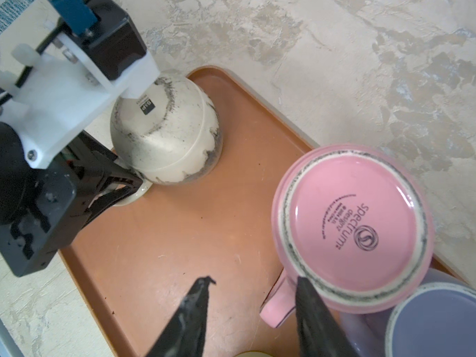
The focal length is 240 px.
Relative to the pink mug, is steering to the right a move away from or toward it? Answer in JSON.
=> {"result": "toward"}
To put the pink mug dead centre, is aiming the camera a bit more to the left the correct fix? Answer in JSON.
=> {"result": "no"}
